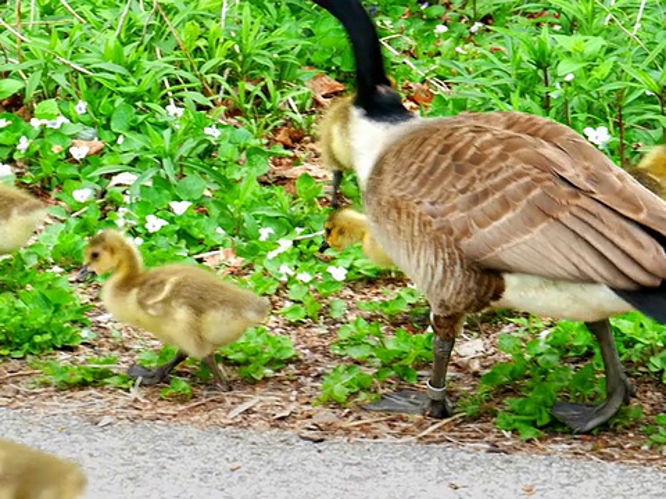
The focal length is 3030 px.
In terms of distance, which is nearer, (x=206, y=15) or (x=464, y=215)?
(x=464, y=215)

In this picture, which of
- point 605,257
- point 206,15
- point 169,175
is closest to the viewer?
point 605,257

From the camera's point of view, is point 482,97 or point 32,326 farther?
point 482,97

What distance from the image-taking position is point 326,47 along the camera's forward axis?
18.7 m

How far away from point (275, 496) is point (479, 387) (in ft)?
7.11

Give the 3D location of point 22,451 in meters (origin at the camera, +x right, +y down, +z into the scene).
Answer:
(-0.90, 0.58, 8.77)

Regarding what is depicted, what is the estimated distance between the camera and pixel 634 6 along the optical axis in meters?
17.7

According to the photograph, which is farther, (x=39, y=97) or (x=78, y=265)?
(x=39, y=97)

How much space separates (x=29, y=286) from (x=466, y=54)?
557 cm

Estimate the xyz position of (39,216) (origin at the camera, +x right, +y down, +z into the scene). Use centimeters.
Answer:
(-128, -14, 1320)

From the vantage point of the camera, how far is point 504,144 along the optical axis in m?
11.3

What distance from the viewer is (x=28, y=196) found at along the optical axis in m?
13.3

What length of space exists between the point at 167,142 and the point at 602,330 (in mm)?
4475

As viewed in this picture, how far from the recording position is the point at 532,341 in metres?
12.6

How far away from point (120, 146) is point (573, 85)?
241 cm

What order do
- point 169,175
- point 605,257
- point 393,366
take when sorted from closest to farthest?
point 605,257 → point 393,366 → point 169,175

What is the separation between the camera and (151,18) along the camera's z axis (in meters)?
17.6

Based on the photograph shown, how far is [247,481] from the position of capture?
10.3m

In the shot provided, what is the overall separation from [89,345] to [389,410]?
1.71m

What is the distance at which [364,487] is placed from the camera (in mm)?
10242

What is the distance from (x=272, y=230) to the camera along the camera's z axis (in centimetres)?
1502

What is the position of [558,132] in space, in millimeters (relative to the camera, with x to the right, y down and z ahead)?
(874, -454, 11731)

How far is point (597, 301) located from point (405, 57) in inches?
332
